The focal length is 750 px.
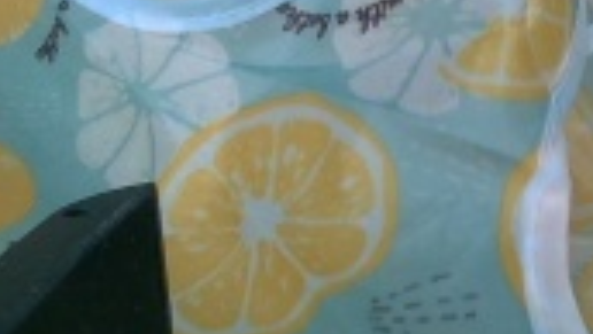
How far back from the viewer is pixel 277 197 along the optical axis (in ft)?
0.613

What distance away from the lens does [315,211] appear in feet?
0.596

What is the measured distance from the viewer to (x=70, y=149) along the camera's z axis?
221 millimetres

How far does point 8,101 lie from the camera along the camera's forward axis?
0.769 feet

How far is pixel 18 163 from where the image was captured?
22.3 centimetres

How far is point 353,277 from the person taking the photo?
0.173 metres

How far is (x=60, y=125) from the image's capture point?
0.742ft
